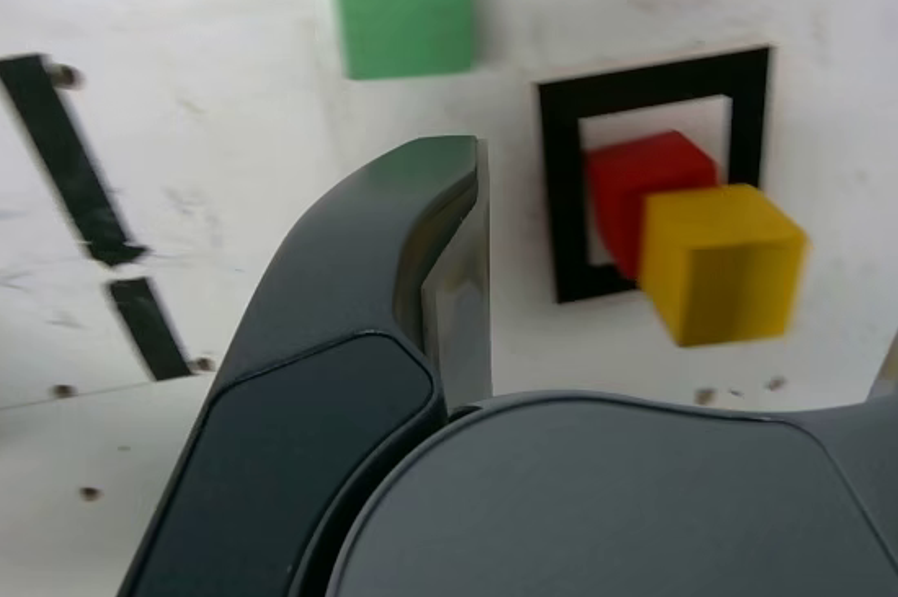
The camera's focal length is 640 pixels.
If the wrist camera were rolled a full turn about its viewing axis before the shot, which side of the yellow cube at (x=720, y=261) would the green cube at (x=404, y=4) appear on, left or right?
Left
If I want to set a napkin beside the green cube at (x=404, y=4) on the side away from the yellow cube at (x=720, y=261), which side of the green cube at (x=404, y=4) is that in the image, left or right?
Left
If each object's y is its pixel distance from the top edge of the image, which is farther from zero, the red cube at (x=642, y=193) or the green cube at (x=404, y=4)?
The red cube
